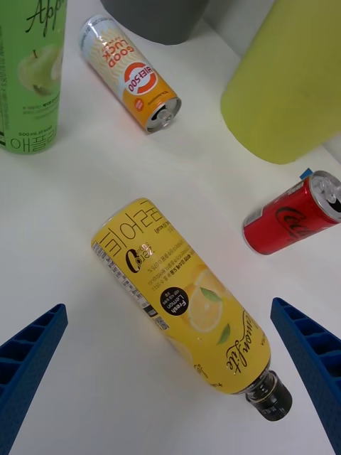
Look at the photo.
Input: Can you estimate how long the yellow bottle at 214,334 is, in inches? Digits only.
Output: 8.0
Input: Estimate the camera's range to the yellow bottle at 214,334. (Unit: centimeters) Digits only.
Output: 20.2
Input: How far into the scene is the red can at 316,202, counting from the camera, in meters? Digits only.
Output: 0.241
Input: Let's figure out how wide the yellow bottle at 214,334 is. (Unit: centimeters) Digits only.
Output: 6.0
